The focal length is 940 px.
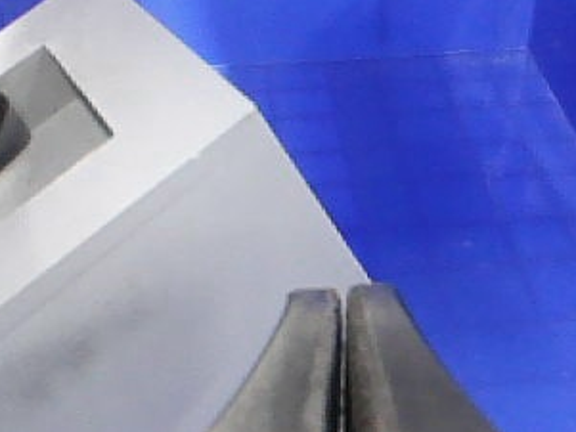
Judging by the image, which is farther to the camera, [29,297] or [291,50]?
[291,50]

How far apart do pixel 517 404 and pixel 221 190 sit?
225mm

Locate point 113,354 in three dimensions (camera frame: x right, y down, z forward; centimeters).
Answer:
(-2.9, 2.3, 16.6)

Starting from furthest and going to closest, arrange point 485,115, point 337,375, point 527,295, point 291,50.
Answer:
1. point 291,50
2. point 485,115
3. point 527,295
4. point 337,375

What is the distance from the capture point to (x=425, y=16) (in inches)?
21.09

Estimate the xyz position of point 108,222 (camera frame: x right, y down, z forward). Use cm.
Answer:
(-2.9, 0.1, 15.5)

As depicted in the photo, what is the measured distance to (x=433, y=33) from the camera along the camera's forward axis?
0.542 meters

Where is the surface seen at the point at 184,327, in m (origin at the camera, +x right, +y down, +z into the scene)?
(-0.018, 0.019, 0.171)

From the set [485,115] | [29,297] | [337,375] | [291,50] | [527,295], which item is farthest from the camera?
[291,50]

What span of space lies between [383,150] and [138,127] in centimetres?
32.0

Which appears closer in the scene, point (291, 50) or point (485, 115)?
point (485, 115)

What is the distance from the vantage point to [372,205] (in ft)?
1.459

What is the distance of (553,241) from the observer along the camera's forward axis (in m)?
0.420

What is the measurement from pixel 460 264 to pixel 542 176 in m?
0.078

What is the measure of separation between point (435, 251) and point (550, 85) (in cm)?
15.8

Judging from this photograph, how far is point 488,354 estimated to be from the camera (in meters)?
0.372

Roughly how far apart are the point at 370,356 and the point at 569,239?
34.3cm

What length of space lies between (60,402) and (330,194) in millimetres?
295

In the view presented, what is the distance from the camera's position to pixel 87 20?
20.6cm

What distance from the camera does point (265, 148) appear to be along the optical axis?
0.163 meters

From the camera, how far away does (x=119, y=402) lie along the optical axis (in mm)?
171

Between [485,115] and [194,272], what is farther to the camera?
[485,115]

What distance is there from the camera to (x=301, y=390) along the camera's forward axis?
0.092 m
